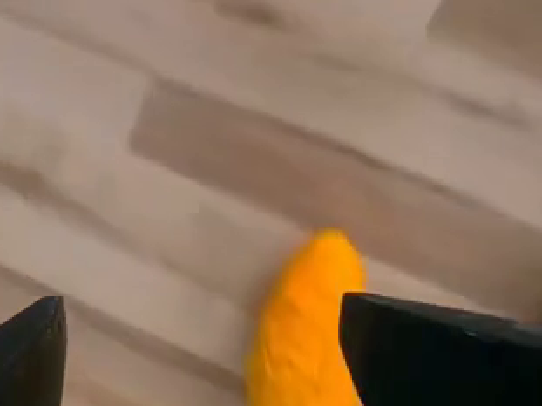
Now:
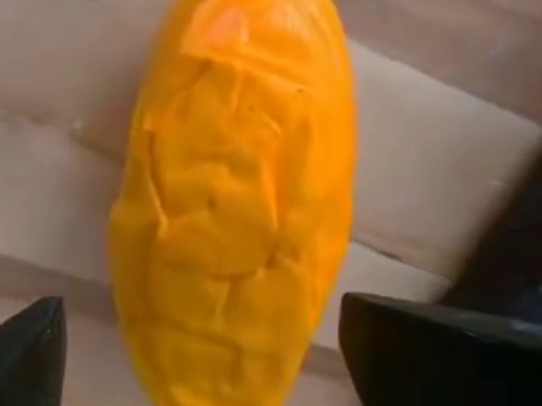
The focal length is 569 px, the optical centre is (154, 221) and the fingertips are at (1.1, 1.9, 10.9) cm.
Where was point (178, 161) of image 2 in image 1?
[273, 342]
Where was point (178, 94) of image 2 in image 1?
[277, 315]
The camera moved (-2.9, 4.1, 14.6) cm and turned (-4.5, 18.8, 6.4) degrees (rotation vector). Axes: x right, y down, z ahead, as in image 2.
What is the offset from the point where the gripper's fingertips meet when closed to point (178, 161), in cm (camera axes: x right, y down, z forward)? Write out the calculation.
Same point in image 1: (273, 342)
Lens distortion: small
Without the rotation = (273, 342) rotated by (4.5, -18.8, -6.4) degrees = (94, 291)
Shift in y = 291 - 161 = 130 px
Pixels from centre = 291 - 221 = 70 px
Depth = (focal length * move down - pixels from centre * move ahead) / shift = (569 * 4.1 - 70 * 14.6) / 130 = (2332.9 - 1022) / 130 = 1310.9 / 130 = 10.1 cm
Right of the camera = (x - centre x) * depth / focal length = (178 - 154) * 10.1 / 569 = 0.4 cm
Down from the camera = (y - centre y) * depth / focal length = (161 - 221) * 10.1 / 569 = -1.1 cm
From the fingertips = (right, down, depth) - fingertips = (0.4, -1.1, 10.1) - (1.1, 1.9, 10.9) = (-0.7, -3.0, -0.8) cm
Between the fingers? no
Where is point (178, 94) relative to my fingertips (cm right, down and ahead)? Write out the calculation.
Same point in image 1: (277, 315)
Lens distortion: small
Without the rotation = (277, 315) rotated by (4.5, -18.8, -6.4) degrees = (95, 264)
Shift in y = 264 - 94 = 170 px
Pixels from centre = 264 - 221 = 43 px
Depth = (focal length * move down - pixels from centre * move ahead) / shift = (569 * 4.1 - 43 * 14.6) / 170 = (2332.9 - 627.8) / 170 = 1705.1 / 170 = 10.0 cm
Right of the camera = (x - centre x) * depth / focal length = (178 - 154) * 10.0 / 569 = 0.4 cm
Down from the camera = (y - centre y) * depth / focal length = (94 - 221) * 10.0 / 569 = -2.2 cm
From the fingertips = (right, down, depth) - fingertips = (0.4, -2.2, 10.0) - (1.1, 1.9, 10.9) = (-0.7, -4.1, -0.9) cm
Between the fingers? no
